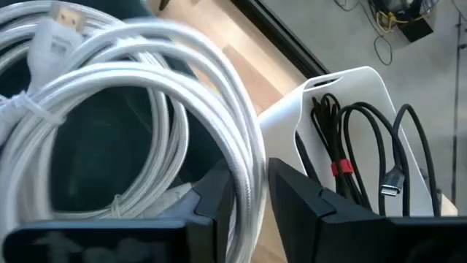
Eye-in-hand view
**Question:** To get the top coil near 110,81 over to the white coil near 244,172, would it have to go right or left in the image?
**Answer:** right

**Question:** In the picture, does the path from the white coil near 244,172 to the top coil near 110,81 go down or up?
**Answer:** up

